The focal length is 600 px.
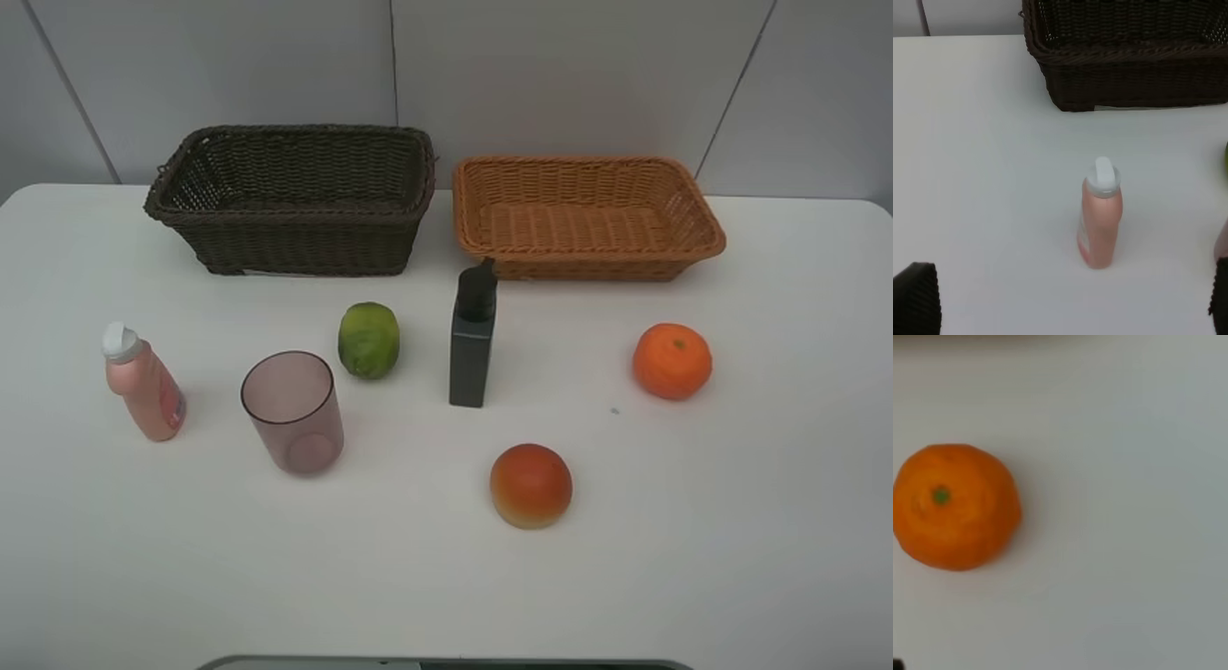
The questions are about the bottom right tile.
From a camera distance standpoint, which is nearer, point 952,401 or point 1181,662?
point 1181,662

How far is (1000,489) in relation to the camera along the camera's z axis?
0.351 m

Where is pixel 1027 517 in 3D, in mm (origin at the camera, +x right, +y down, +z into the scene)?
(-21, 10, 387)

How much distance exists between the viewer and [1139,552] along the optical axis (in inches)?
14.60

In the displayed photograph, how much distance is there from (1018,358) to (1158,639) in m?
0.216

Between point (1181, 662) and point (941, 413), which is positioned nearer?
point (1181, 662)

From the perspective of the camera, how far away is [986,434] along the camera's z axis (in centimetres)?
41.0

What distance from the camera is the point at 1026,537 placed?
382 millimetres

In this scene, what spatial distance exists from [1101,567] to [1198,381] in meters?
0.147

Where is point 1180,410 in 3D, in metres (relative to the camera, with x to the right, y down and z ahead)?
(0.081, -0.062, 0.403)

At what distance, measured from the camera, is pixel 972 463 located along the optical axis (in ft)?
1.155

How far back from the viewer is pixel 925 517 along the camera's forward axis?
34.3cm

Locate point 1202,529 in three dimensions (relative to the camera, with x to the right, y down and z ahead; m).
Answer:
(0.090, 0.017, 0.372)

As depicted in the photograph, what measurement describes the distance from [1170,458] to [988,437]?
12.2 centimetres

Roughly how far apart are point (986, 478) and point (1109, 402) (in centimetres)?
11.2

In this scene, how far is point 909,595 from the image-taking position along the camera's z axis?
376 millimetres

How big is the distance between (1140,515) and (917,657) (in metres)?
0.161

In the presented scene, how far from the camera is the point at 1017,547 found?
38.0 cm

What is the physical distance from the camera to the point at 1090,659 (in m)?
0.351
